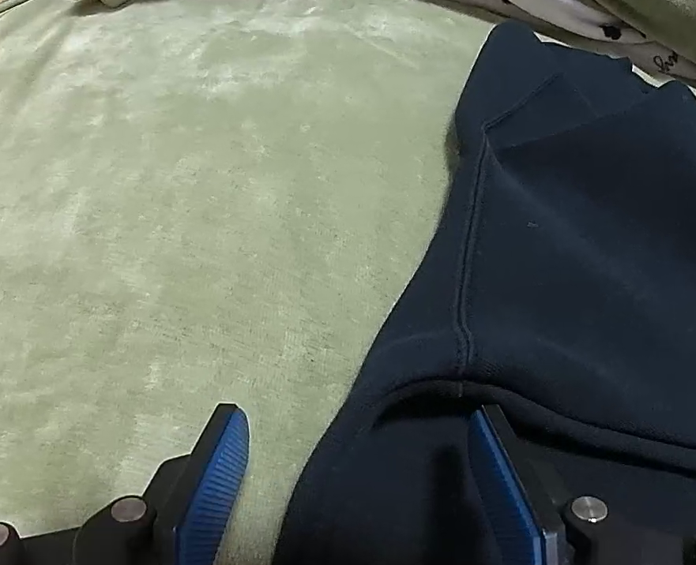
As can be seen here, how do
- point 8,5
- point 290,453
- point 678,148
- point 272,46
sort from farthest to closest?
point 8,5
point 272,46
point 678,148
point 290,453

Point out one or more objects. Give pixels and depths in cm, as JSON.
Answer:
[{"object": "green plush bedcover", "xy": [89, 216], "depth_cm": 18.6}, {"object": "dark navy sweatshirt", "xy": [641, 296], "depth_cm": 16.4}]

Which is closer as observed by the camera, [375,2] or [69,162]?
[69,162]

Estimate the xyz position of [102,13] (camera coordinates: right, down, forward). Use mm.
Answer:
(-223, -244, 350)

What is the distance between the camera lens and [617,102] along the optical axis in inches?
11.00

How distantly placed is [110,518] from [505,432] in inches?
3.28

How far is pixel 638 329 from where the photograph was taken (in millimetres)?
154

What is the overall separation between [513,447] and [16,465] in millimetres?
141

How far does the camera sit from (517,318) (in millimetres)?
149

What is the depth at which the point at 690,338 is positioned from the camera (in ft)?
0.503

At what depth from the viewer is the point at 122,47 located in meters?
0.301

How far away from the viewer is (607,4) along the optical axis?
0.334 metres

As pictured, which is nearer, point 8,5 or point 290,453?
point 290,453

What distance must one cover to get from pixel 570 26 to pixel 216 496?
450 millimetres

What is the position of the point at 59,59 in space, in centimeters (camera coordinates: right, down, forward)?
(-21.5, -16.7, 28.9)

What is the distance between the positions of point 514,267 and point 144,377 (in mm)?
130

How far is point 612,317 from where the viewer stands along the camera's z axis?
156 millimetres

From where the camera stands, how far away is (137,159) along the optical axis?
0.212 metres
